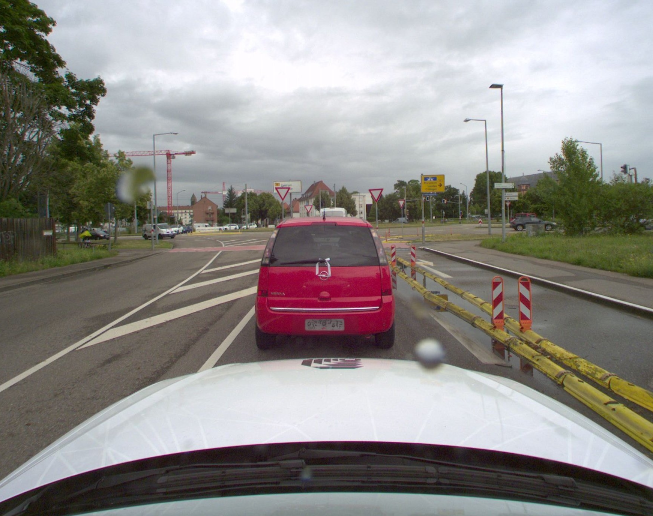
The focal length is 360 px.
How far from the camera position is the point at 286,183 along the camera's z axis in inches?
904

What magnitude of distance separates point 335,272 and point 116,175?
119ft

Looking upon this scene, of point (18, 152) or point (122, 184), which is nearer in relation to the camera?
point (18, 152)

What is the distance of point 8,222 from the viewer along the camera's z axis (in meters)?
13.6

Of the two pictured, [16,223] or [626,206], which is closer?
[16,223]

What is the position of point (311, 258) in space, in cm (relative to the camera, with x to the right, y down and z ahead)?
(-16, -1, 403)

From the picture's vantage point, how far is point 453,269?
38.5ft

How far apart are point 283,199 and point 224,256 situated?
4160mm

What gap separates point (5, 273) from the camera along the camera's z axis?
497 inches

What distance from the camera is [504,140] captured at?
58.6ft

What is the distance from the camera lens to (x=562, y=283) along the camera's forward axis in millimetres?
8165

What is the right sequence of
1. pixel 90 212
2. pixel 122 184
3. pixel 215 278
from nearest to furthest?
pixel 215 278, pixel 122 184, pixel 90 212

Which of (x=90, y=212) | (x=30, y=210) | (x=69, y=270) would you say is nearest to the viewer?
(x=69, y=270)

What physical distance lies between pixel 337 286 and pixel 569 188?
22.5m

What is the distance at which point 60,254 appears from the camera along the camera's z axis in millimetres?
19603

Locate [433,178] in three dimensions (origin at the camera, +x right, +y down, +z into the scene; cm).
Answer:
(686, -508, 2285)

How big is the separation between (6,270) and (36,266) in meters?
1.85

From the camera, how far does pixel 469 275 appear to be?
34.1 ft

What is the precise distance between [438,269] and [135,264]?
42.6ft

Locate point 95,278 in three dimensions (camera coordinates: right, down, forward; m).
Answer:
(-7.61, 0.63, 12.11)

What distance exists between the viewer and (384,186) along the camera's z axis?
738 inches

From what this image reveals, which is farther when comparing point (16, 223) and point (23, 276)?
point (16, 223)

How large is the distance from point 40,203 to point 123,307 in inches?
541
